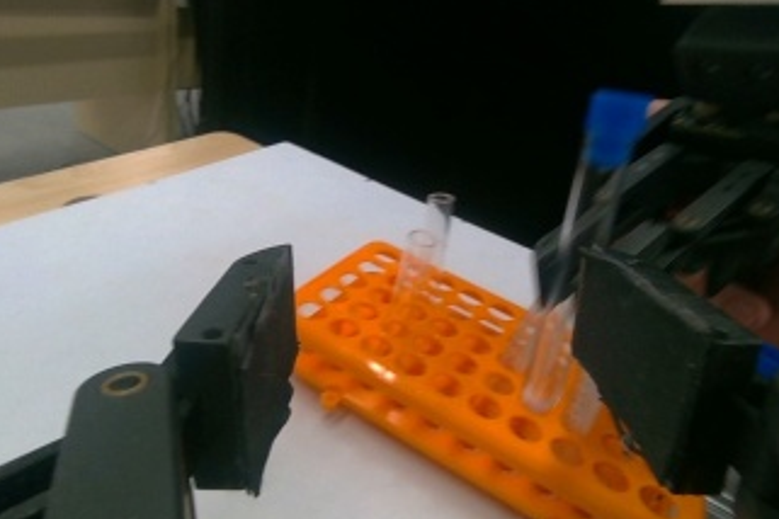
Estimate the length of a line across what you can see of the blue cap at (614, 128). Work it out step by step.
True size ≈ 1.7 cm
Opposite edges: (585, 122), (640, 134)
Apparent size = √((640 − 585)² + (134 − 122)²) = 56 px
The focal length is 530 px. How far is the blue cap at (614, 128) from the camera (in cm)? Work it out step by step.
Depth = focal length × true size / apparent size = 530 × 1.7 / 56 = 16.1 cm
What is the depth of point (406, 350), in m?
0.301
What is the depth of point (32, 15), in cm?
138.2
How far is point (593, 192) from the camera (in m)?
0.179
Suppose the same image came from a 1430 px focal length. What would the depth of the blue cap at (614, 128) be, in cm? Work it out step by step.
Depth = focal length × true size / apparent size = 1430 × 1.7 / 56 = 43.4 cm
